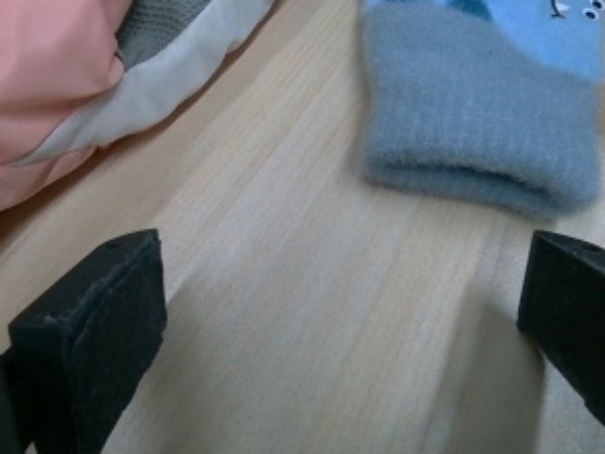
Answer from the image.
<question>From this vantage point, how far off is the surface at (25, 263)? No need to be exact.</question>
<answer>11 cm or so.</answer>
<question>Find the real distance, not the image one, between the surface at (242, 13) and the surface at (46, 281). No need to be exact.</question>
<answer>Best guess: 9 cm.</answer>
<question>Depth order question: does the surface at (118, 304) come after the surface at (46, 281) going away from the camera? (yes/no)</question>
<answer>no</answer>
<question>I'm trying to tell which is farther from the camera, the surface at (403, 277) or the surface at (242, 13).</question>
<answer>My answer is the surface at (242, 13).</answer>
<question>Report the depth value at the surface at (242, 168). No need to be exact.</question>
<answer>Somewhere near 12 cm.</answer>
